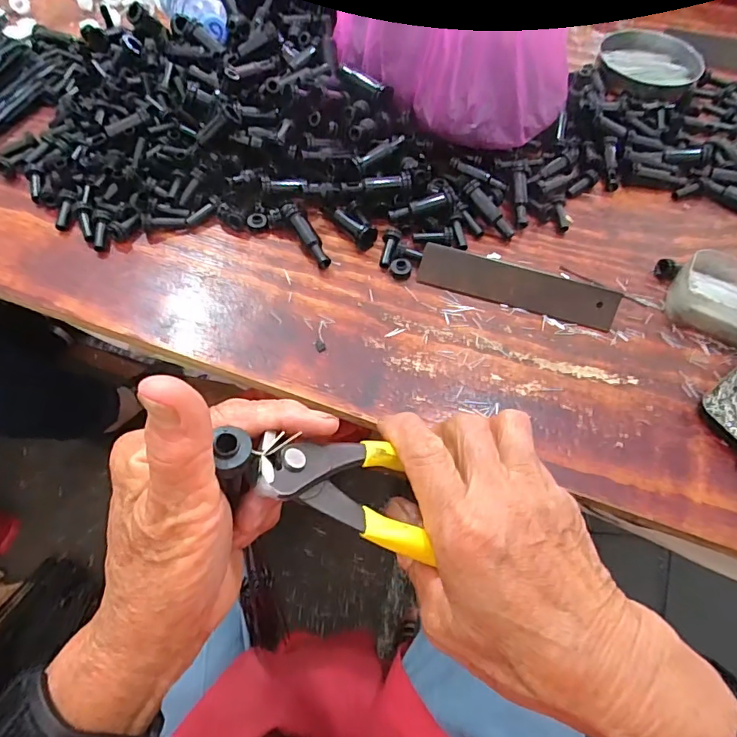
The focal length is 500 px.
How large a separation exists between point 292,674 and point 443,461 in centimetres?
42.1

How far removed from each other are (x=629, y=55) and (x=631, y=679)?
0.74m

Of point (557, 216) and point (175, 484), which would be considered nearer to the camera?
point (175, 484)

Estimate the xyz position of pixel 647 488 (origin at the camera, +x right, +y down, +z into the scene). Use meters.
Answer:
(0.207, 0.089, 0.367)

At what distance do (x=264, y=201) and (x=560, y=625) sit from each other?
0.42m

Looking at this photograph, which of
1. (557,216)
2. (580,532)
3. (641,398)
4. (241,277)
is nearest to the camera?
(580,532)

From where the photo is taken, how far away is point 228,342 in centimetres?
41.1

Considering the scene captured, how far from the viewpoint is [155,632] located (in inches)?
7.48

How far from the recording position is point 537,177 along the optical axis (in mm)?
513

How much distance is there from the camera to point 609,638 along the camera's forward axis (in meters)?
0.19

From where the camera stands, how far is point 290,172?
49.8 cm

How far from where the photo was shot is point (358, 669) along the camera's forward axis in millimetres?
540

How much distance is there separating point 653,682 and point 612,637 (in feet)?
0.07

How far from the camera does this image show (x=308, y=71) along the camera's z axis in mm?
503

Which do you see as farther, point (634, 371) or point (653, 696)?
point (634, 371)

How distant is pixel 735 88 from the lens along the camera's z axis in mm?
613

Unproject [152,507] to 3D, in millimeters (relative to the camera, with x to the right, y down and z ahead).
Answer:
(-80, 51, 184)

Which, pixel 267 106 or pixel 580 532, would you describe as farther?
pixel 267 106

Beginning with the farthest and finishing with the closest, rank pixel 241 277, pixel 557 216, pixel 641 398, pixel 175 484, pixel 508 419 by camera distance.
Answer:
pixel 557 216 → pixel 241 277 → pixel 641 398 → pixel 508 419 → pixel 175 484

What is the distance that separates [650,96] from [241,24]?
1.597 feet

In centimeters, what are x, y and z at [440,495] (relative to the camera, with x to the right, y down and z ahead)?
(3.1, 5.4, 21.1)

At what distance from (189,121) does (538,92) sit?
34.6 centimetres

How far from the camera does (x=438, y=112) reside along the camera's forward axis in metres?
0.48
